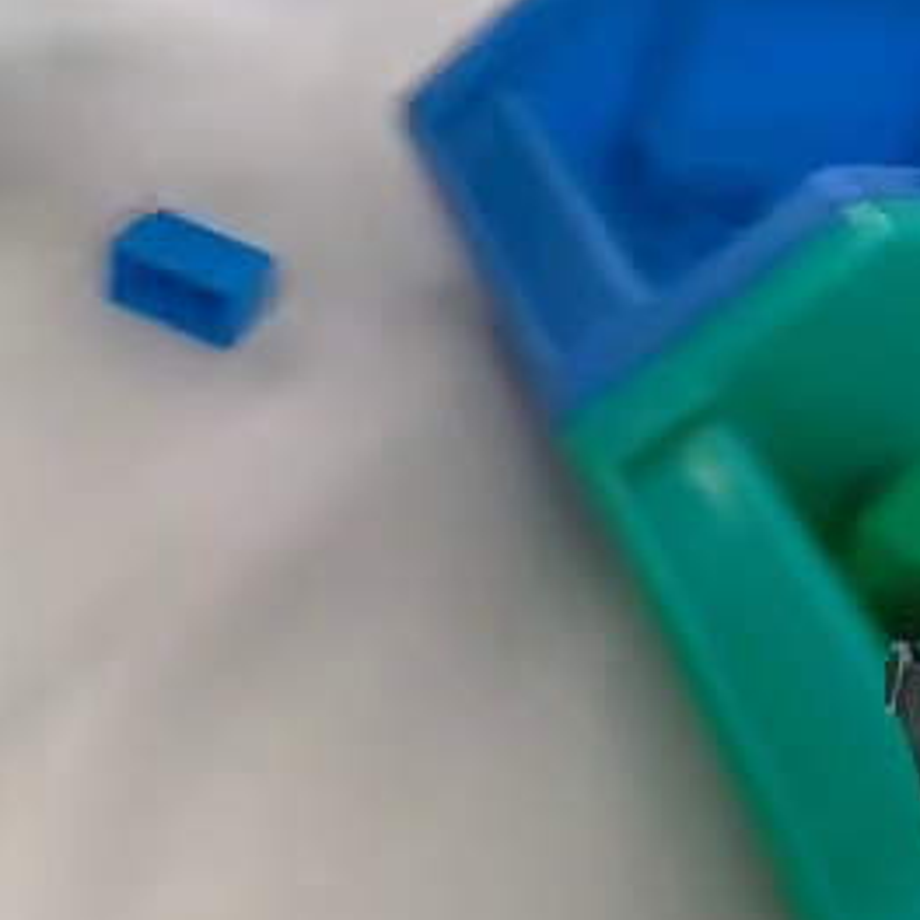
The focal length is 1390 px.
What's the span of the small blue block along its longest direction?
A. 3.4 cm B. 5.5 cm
A
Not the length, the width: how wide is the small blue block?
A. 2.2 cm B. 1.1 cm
A
